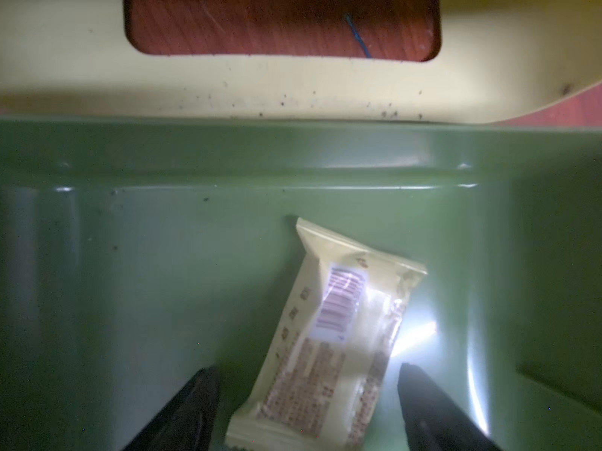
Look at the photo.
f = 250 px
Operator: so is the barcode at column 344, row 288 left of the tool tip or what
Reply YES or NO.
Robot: NO
